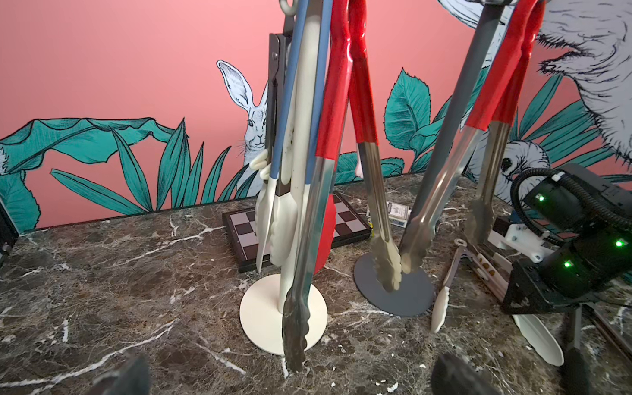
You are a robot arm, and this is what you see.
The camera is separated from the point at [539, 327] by 0.480 m.
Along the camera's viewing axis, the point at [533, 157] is 0.829 m out.
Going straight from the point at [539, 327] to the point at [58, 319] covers 0.732 m.
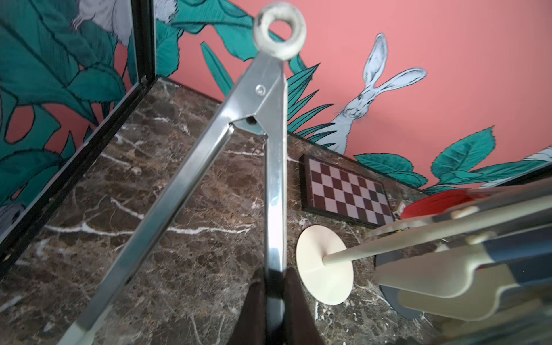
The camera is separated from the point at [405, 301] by 0.220 m.
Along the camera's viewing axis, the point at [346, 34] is 0.410 m out.
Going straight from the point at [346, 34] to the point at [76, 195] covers 0.554 m.
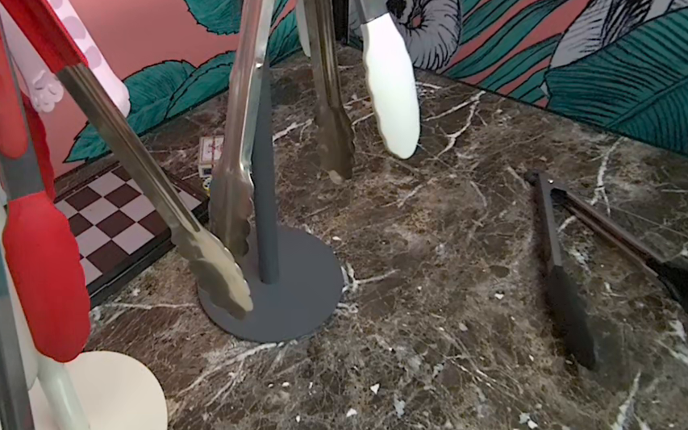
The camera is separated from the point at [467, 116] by 0.766 m.
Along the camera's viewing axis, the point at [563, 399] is 0.466 m out.
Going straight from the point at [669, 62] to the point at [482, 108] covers 0.214 m.
